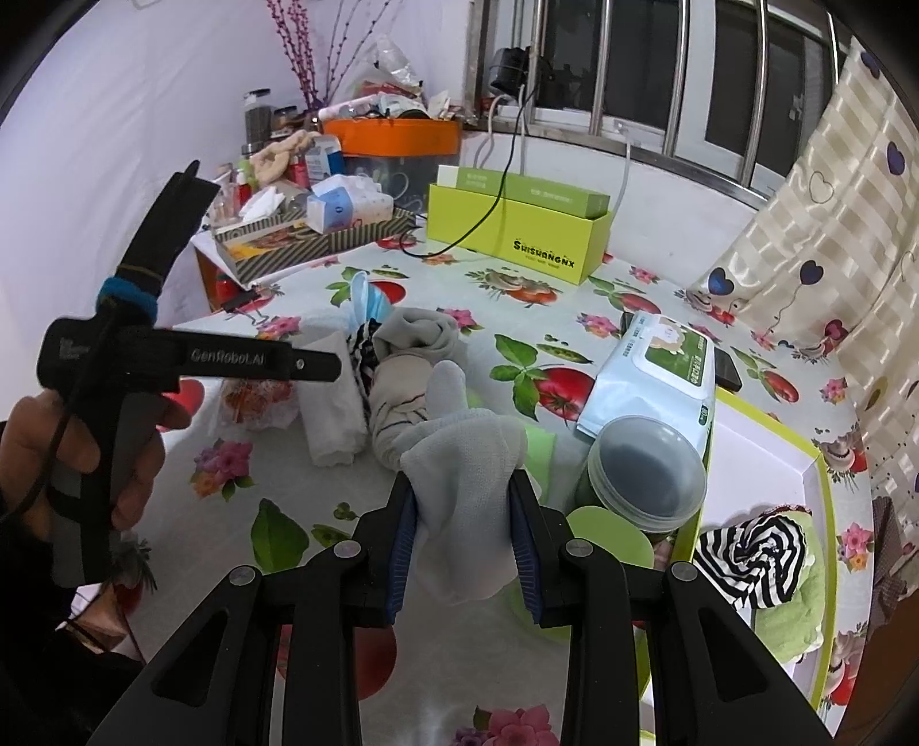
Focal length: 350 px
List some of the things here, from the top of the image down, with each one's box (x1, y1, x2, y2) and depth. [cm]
orange storage box: [324, 118, 462, 213], 55.2 cm
tissue pack: [306, 175, 394, 234], 51.3 cm
yellow-green cardboard box: [427, 184, 613, 284], 43.8 cm
gray rolled sock: [373, 308, 466, 366], 23.7 cm
black smartphone: [620, 311, 743, 393], 31.7 cm
wet wipes pack: [577, 312, 715, 456], 21.6 cm
black white striped cloth: [348, 319, 381, 420], 24.6 cm
green cloth: [467, 389, 556, 502], 23.5 cm
green round lid: [509, 506, 654, 643], 13.2 cm

